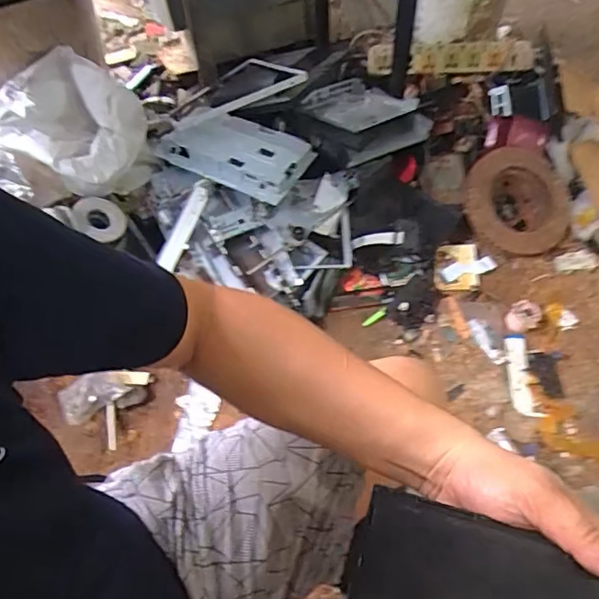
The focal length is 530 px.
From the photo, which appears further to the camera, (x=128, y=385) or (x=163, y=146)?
(x=163, y=146)

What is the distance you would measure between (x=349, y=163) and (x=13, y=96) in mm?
731

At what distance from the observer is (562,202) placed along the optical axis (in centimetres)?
123.2

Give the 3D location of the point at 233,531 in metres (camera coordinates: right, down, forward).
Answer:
(-0.057, 0.201, 0.462)

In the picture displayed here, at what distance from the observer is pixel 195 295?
1.303 feet

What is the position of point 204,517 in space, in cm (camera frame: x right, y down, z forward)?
(-8.2, 18.9, 46.1)

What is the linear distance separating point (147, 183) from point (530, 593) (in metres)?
1.13

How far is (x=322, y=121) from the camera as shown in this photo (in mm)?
1216

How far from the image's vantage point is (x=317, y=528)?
47.6 cm

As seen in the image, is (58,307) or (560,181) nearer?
(58,307)

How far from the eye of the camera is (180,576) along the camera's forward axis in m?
0.44

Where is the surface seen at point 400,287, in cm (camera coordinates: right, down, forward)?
(22.3, -2.8, 118.6)

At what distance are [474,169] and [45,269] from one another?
110.3 centimetres

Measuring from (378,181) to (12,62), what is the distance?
2.722 ft

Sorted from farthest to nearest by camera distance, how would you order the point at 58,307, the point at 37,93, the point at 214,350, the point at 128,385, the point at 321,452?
1. the point at 37,93
2. the point at 128,385
3. the point at 321,452
4. the point at 214,350
5. the point at 58,307

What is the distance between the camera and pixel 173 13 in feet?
4.64

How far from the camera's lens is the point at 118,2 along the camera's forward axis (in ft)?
6.74

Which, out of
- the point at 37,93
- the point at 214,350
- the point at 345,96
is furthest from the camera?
the point at 345,96

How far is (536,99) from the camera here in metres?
1.33

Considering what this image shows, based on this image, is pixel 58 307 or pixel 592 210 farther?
pixel 592 210

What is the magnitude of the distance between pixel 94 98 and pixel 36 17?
0.19 metres

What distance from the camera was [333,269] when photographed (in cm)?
113.3

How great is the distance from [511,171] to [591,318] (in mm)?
373
